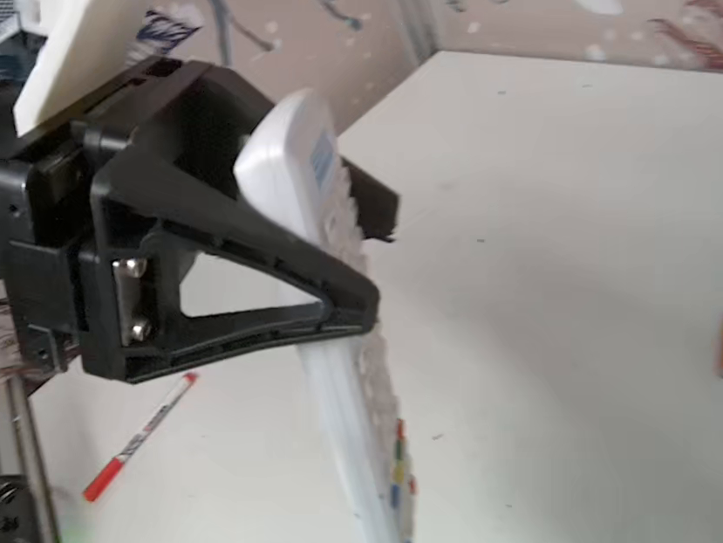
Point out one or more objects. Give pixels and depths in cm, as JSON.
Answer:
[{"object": "remote control", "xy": [364, 396], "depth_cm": 19.9}]

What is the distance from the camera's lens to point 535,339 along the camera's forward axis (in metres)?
0.45

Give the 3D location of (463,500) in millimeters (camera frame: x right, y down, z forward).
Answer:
(62, 137, 385)

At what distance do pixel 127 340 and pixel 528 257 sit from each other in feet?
1.33

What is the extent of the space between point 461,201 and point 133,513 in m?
0.41

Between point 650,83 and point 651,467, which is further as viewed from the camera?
point 650,83

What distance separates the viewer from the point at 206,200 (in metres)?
0.15

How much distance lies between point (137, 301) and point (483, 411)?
1.033 feet

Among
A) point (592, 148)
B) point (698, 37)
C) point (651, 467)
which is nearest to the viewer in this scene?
point (651, 467)

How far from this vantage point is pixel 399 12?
883mm

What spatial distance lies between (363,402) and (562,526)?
21.7cm

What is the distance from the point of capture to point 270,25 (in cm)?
77.9

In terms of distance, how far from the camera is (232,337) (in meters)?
0.17

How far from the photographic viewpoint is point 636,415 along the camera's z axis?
1.265 ft

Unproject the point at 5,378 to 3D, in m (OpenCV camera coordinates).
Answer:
(-0.463, 0.130, 0.710)

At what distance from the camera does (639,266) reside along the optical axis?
0.47m

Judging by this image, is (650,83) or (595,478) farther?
(650,83)

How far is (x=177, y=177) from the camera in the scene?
0.15 metres
